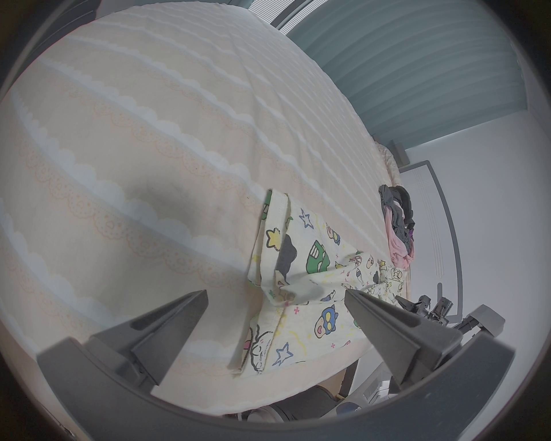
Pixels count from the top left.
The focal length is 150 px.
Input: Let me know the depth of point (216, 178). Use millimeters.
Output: Roughly 130 millimeters.
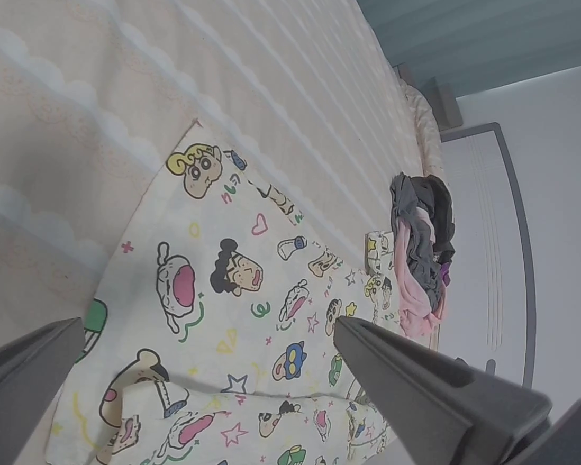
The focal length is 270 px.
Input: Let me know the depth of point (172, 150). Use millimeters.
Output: Roughly 177 millimeters.
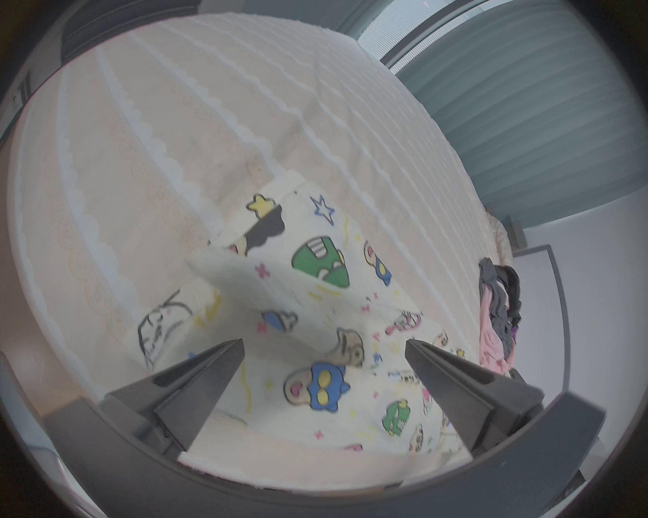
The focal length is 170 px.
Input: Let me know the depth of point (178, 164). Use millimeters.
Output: Roughly 103 millimeters.
